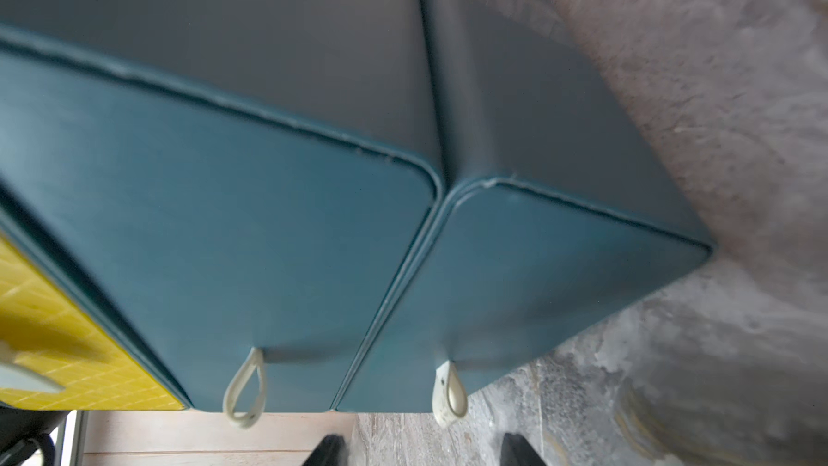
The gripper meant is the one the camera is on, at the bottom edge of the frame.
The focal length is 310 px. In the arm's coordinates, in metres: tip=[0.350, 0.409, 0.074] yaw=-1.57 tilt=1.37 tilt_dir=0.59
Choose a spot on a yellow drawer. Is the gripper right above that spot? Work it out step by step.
Yellow drawer: pixel (78, 343)
Spot straight below the gripper: (578, 451)
Error right in the picture: about -0.022 m
Error up in the picture: about 0.026 m
Picture right, in the arm's axes = (cos(yaw), sin(yaw)) = (cos(-1.57), sin(-1.57)) = (0.001, -1.000)
Picture up, in the arm's axes = (-sin(yaw), cos(yaw)) = (1.000, 0.001)
Move = error right * picture right + error up * picture up = -0.022 * (0.001, -1.000) + 0.026 * (1.000, 0.001) = (0.026, 0.022) m
New position = tip + move = (0.350, 0.409) + (0.026, 0.022) = (0.376, 0.431) m
Distance to move = sqrt(0.026^2 + 0.022^2) = 0.034 m
Lined up (within 0.02 m)? 0.034 >= 0.02, so no
